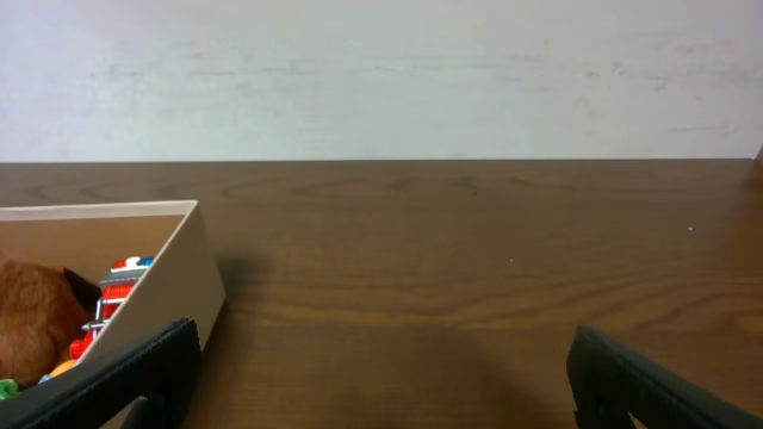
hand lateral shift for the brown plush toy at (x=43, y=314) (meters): left: 0.22
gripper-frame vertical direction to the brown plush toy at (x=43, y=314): down
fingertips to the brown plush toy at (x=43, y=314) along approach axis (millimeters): 130
